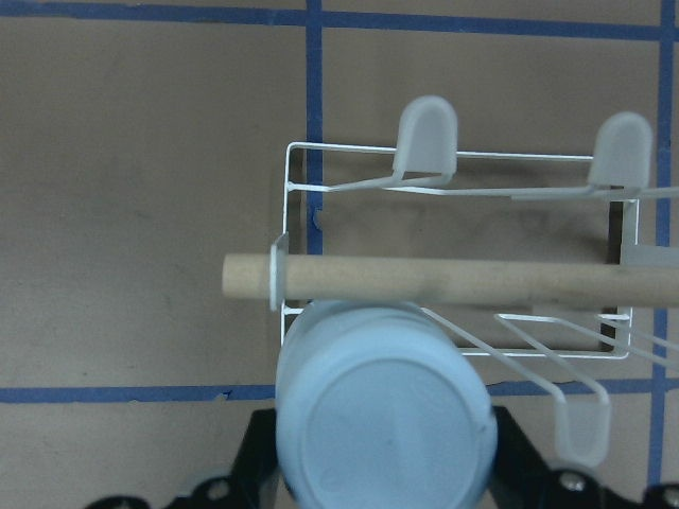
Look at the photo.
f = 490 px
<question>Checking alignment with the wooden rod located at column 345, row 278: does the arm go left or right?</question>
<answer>left</answer>
